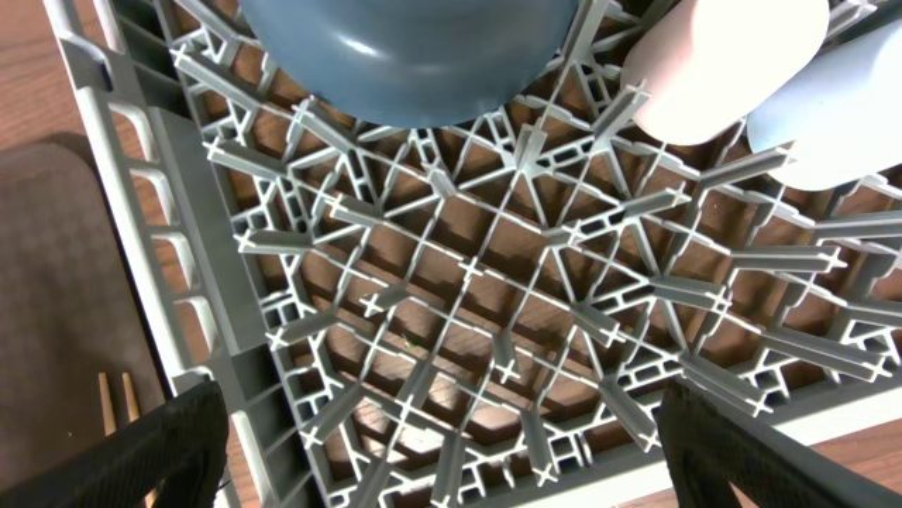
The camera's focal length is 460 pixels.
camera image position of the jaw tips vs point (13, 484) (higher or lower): higher
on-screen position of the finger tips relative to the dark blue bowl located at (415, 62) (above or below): below
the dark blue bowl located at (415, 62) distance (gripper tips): 0.184 m
